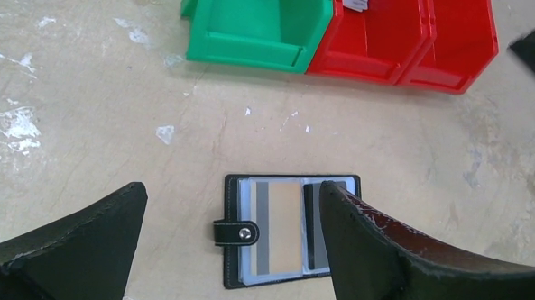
Prompt: In the camera image, is the wallet up or down from the green bin near (241, 24)?
Response: Down.

Prompt: Can you say whether moving the gripper left would take it away from the wallet? True or false?
Response: True.

